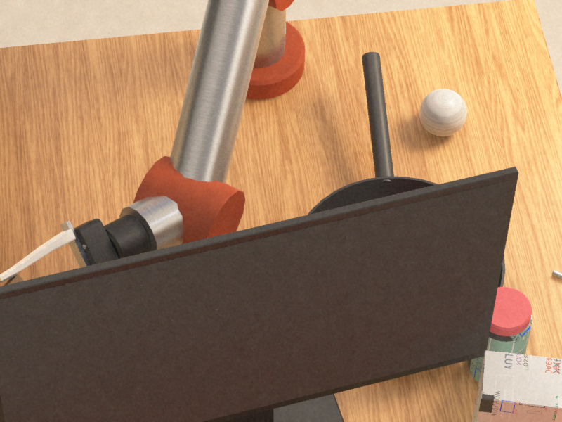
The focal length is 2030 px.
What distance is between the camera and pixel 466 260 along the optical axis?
1970mm

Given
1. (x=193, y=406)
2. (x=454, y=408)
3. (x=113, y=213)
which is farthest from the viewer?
(x=113, y=213)

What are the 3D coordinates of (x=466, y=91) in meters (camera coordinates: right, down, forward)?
(0.227, -0.146, 2.476)

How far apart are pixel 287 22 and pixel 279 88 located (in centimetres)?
9.3

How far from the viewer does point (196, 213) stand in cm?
219.2

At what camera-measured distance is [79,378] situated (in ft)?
6.345

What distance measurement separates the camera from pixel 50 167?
2.398 metres

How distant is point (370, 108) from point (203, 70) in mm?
245

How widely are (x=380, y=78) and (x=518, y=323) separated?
406 millimetres

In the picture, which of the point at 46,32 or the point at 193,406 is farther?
the point at 46,32

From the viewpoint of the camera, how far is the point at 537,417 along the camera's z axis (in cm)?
205.4

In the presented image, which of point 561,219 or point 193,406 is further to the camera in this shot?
point 561,219

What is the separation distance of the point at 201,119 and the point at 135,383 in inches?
14.63

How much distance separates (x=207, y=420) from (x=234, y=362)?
102mm

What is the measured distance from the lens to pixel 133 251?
2172 mm

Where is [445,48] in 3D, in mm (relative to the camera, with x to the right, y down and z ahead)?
(204, -202, 2518)

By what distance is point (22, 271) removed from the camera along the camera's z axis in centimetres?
230.8

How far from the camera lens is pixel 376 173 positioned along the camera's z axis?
234.8 cm

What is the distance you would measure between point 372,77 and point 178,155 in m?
0.298

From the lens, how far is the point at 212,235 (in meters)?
2.202

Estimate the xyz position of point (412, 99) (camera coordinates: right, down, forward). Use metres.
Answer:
(0.160, -0.136, 2.468)

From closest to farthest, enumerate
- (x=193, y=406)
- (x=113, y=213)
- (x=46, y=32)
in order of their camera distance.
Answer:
(x=193, y=406)
(x=113, y=213)
(x=46, y=32)

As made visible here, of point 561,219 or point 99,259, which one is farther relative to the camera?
point 561,219
